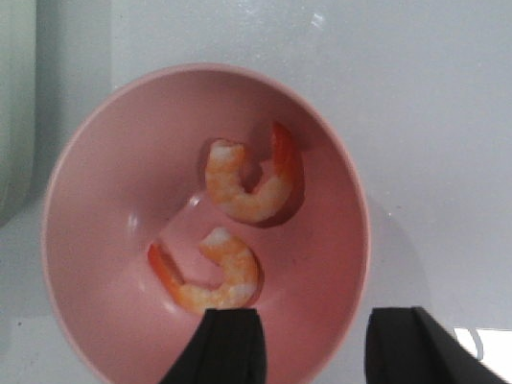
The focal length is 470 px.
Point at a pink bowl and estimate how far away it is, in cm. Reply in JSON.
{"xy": [127, 187], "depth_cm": 22.1}
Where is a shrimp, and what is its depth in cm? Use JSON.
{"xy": [221, 247], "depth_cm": 23.2}
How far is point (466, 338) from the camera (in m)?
0.225
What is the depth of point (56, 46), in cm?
26.6
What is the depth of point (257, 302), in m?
0.233
